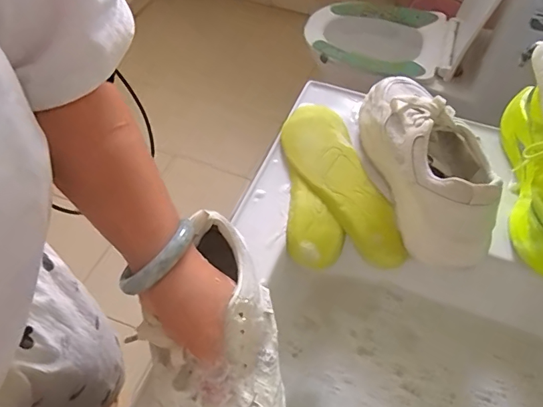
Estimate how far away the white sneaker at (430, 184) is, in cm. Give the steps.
Edge pixels: (384, 78), (478, 263)
Actual size across the line of sight ≈ 22.4 cm
Apparent size = √((478 − 384)² + (263 − 78)²) = 208 px
Focal length ≈ 450 px
Depth = focal length × actual size ÷ apparent size = 450 × 22.4 ÷ 208 = 48.5 cm
